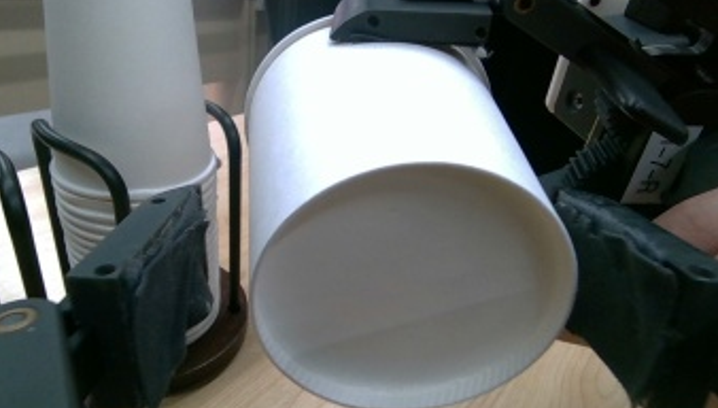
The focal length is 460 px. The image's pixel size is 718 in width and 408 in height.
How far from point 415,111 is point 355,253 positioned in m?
0.029

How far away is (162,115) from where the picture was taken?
0.185 metres

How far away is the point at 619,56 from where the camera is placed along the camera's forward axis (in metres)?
0.116

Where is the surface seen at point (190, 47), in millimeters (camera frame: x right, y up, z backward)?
(-72, 66, -190)

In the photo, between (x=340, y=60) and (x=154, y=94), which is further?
(x=154, y=94)

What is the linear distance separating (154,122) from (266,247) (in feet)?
0.426

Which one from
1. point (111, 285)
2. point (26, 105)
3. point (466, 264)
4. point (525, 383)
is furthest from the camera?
point (26, 105)

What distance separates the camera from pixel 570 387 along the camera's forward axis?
0.276 meters

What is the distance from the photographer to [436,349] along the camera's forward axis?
9.5cm

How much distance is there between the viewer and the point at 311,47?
0.119 m

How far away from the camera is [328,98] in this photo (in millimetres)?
97

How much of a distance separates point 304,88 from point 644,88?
0.252 ft

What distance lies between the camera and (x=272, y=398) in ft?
0.783

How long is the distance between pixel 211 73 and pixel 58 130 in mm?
1720

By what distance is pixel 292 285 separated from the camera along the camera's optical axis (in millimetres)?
86

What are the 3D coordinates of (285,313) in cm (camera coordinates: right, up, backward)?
(-1.4, -2.1, -8.8)

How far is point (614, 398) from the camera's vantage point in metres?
0.274

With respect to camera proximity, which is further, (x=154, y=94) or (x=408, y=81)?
(x=154, y=94)

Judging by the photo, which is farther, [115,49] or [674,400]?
[115,49]

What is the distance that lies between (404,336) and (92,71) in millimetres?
154

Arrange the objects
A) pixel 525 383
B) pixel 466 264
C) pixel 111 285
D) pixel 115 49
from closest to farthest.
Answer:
1. pixel 111 285
2. pixel 466 264
3. pixel 115 49
4. pixel 525 383

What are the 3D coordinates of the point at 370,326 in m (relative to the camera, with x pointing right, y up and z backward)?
(0.002, -0.024, -0.092)

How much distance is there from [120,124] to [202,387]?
14.3cm
